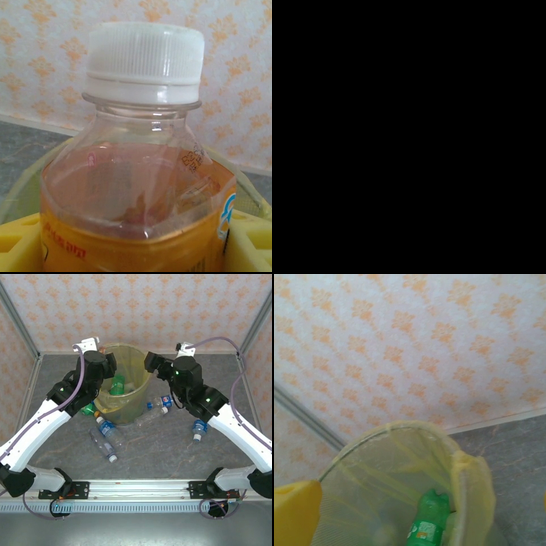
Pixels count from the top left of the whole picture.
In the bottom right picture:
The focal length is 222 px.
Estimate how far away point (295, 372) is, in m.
0.662
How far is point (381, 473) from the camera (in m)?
0.378
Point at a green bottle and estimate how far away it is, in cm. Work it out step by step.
Position in the image: (432, 520)
Endpoints: (416, 516), (445, 525)
Size in the image = sqrt((445 - 416)^2 + (525 - 516)^2) = 30 px
True size ≈ 5.3 cm
Depth = focal length * true size / size in the image = 222 * 5.3 / 30 = 39.2 cm
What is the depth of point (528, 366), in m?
0.529
